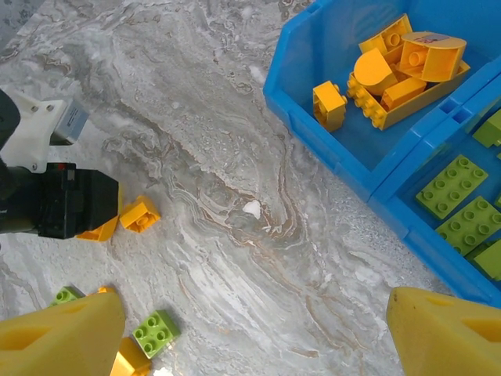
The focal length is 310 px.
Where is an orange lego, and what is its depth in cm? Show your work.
Position in the image: (139, 215)
Edge pixels: (124, 226), (153, 204)
Span in the image = √((153 - 124)² + (226 - 204)²) = 36 px
Real span ≈ 3.9 cm
Depth = focal length · real span / span in the image = 310 · 3.9 / 36 = 33.6 cm
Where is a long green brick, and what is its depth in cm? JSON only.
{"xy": [477, 221], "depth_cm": 27.7}
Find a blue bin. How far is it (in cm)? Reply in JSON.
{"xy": [317, 51], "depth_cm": 30.6}
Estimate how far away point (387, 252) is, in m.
0.30
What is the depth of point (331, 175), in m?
0.33
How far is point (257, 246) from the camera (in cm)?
32.2
